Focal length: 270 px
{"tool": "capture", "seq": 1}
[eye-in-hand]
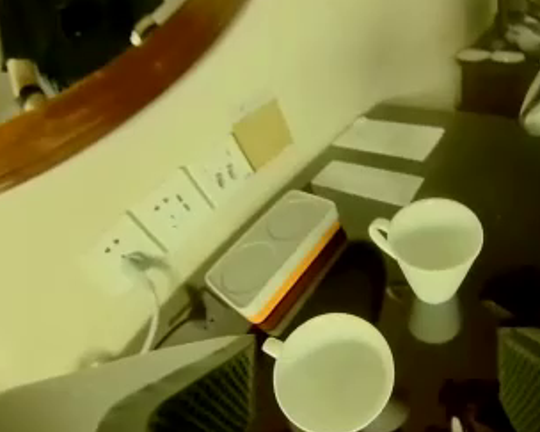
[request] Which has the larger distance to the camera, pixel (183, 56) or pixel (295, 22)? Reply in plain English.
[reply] Ranking pixel (183, 56) and pixel (295, 22) by depth, the farther comes out as pixel (295, 22).
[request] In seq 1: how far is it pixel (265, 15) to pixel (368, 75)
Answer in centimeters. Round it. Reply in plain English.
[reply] The direct distance between pixel (265, 15) and pixel (368, 75) works out to 32 cm.
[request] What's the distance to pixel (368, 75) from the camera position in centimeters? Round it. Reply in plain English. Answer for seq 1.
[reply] Pixel (368, 75) sits 59 cm from the camera.
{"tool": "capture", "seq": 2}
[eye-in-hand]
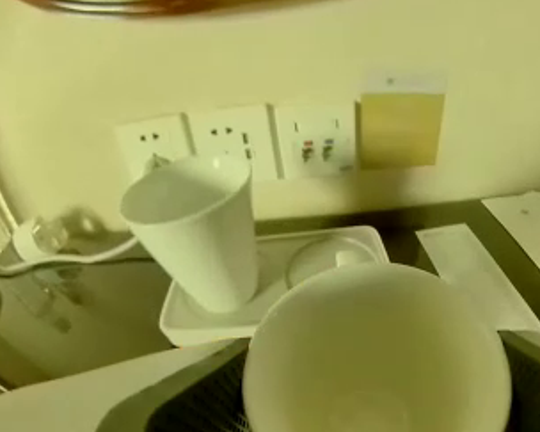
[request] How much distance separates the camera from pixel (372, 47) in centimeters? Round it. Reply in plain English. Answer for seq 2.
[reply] Pixel (372, 47) appears at a camera distance of 23 cm.
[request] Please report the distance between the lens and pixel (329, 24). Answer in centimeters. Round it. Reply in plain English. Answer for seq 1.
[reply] In camera coordinates, pixel (329, 24) has a depth of 47 cm.
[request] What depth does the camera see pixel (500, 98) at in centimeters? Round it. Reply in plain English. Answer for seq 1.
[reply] Pixel (500, 98) appears at a camera distance of 80 cm.
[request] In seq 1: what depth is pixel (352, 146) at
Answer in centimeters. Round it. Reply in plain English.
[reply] Pixel (352, 146) is at a depth of 52 cm.
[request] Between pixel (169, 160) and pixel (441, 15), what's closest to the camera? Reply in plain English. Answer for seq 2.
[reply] Of pixel (169, 160) and pixel (441, 15), nearest the camera position is pixel (441, 15).
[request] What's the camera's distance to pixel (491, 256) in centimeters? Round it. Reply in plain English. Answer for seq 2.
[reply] In camera coordinates, pixel (491, 256) has a depth of 23 cm.
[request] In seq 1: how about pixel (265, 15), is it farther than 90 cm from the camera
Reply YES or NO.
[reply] NO.
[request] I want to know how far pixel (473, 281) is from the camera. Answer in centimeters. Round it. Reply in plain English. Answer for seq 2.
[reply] The range from the camera to pixel (473, 281) is 21 cm.
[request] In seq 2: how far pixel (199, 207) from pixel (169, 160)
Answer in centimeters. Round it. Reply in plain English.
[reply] The segment joining pixel (199, 207) and pixel (169, 160) has a length of 15 cm.
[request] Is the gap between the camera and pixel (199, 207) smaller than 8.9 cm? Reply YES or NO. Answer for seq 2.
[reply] NO.
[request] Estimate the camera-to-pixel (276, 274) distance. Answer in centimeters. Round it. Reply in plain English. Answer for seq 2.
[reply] The depth of pixel (276, 274) is 23 cm.
